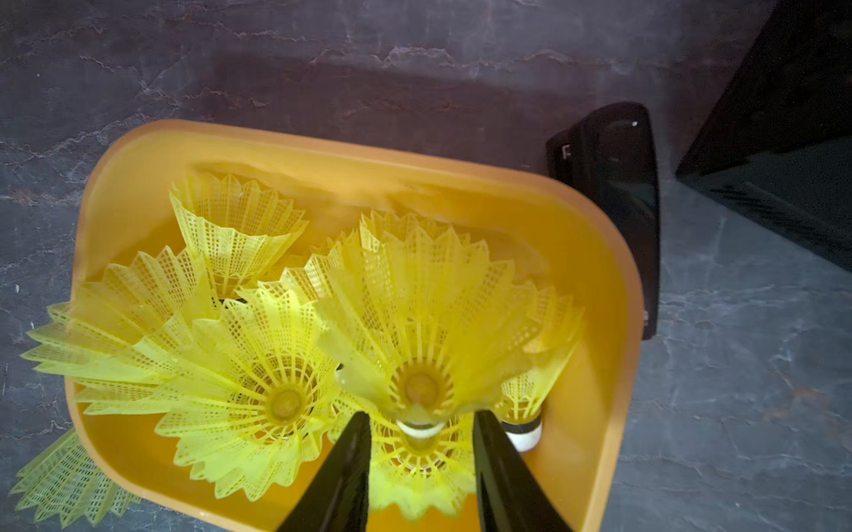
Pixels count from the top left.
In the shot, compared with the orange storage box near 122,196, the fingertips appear lower.
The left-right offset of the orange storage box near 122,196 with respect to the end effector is 0.143 m to the left.
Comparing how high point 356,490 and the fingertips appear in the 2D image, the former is lower.
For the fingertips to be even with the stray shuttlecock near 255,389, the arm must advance 0.029 m.
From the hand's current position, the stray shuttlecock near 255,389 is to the left.
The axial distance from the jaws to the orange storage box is 0.076 m.
